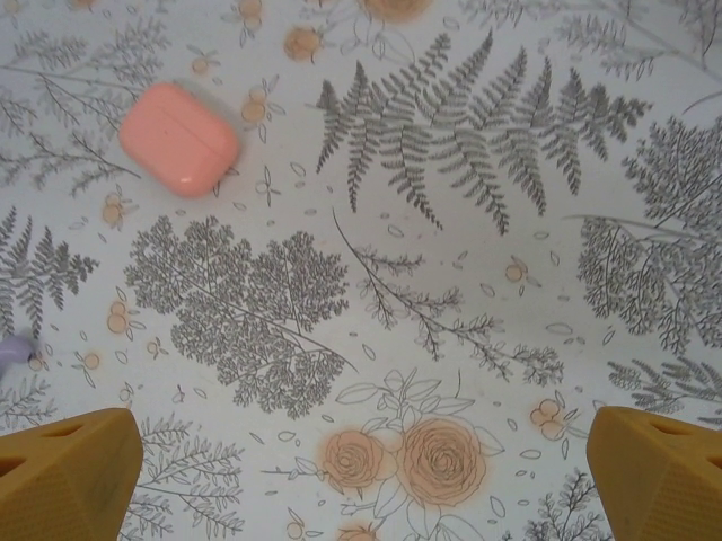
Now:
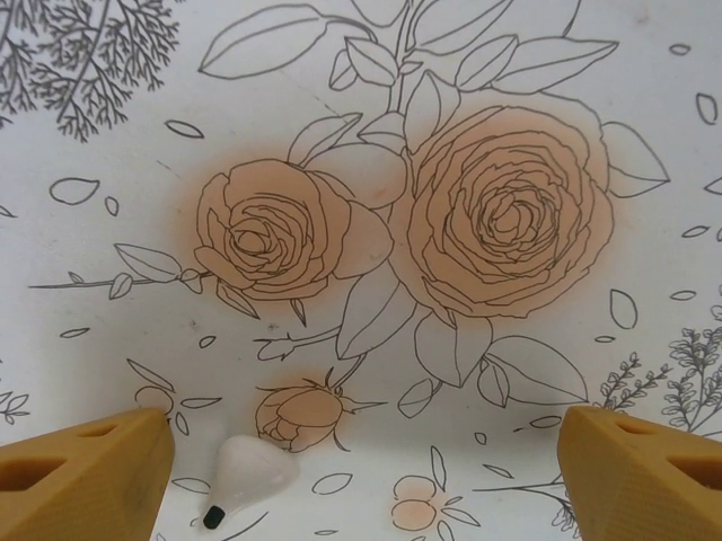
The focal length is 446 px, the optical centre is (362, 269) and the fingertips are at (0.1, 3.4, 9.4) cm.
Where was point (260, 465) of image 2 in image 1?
out of view
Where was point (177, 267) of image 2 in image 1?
[316, 468]
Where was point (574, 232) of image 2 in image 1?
[470, 469]
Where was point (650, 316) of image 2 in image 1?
[510, 511]
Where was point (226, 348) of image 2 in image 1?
[328, 507]
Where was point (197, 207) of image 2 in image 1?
[327, 446]
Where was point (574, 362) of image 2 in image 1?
[480, 532]
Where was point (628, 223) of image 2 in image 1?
[492, 467]
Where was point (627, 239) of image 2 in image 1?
[493, 474]
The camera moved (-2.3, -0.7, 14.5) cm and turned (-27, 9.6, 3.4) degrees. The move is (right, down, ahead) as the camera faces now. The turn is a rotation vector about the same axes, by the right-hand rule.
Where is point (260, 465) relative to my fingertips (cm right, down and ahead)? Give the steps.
In image 1: out of view, so can't triangulate
Depth by eye ≈ 9.7 cm
Right of the camera = (x - centre x) × depth / focal length = (260 - 362) × 9.7 / 446 = -2.2 cm
Down from the camera = (y - centre y) × depth / focal length = (465 - 269) × 9.7 / 446 = 4.3 cm
From the fingertips = (right, down, depth) - fingertips = (-2.2, 4.3, 9.7) - (0.1, 3.4, 9.4) = (-2.3, 0.9, 0.3) cm
Between the fingers? maybe
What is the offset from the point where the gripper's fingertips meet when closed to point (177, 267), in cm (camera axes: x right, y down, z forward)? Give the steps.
In image 1: (316, 468)
Lens distortion: small
Without the rotation = (316, 468) rotated by (27, -9.6, -3.4) degrees = (250, 252)
Shift in x = 250 - 177 = 73 px
Pixels from centre = 250 - 362 = -112 px
Depth = (focal length × move right - pixels from centre × move ahead) / shift = (446 × (-2.3) - (-112) × 14.5) / 73 = (-1025.8 - (-1624)) / 73 = 598.2 / 73 = 8.2 cm
Right of the camera = (x - centre x) × depth / focal length = (177 - 362) × 8.2 / 446 = -3.4 cm
Down from the camera = (y - centre y) × depth / focal length = (267 - 269) × 8.2 / 446 = 0.0 cm
From the fingertips = (right, down, depth) - fingertips = (-3.4, 0.0, 8.2) - (0.1, 3.4, 9.4) = (-3.5, -3.4, -1.2) cm
Between the fingers? no
